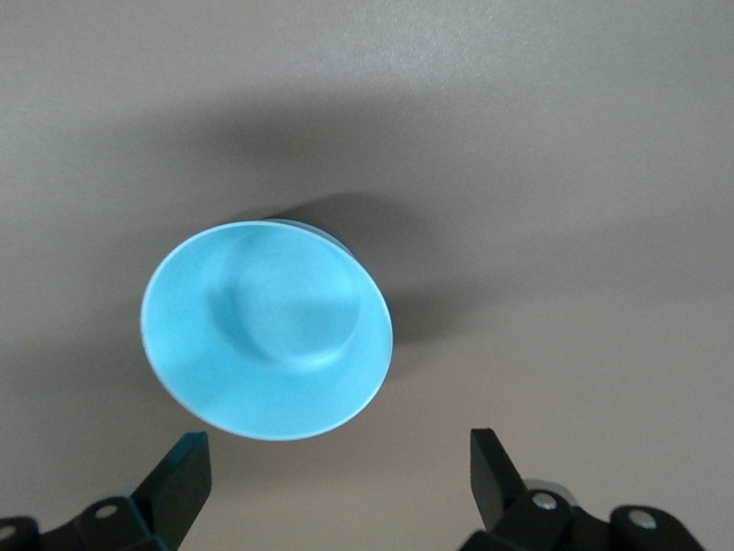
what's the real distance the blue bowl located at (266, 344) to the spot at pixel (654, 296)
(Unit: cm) The actual distance between the blue bowl located at (266, 344) and the spot at pixel (654, 296) is close to 22.8 cm.
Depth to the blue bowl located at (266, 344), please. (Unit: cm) From the viewpoint of this photo, the blue bowl located at (266, 344) is 26.5 cm away.
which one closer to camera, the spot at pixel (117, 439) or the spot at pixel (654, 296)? In the comparison between the spot at pixel (117, 439) and the spot at pixel (654, 296), the closer to the camera is the spot at pixel (654, 296).
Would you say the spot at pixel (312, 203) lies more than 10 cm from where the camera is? yes
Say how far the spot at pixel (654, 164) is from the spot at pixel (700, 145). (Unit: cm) Between the spot at pixel (654, 164) and the spot at pixel (700, 145), the distance is 2.3 cm.
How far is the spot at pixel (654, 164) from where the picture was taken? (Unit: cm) The spot at pixel (654, 164) sits 22.6 cm from the camera.
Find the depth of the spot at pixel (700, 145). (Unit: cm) Measured from the camera, the spot at pixel (700, 145) is 22.3 cm away.
